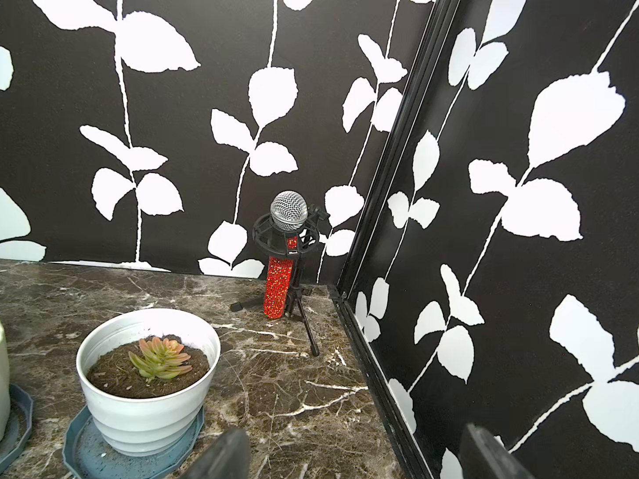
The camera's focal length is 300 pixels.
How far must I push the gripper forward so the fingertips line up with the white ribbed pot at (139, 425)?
5.2 inches ahead.
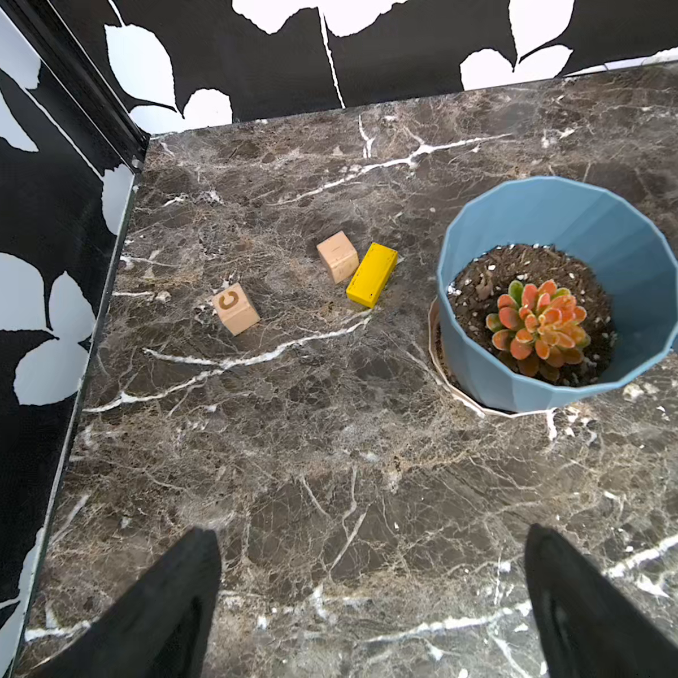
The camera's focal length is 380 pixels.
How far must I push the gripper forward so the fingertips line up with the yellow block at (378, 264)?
11.6 inches ahead.
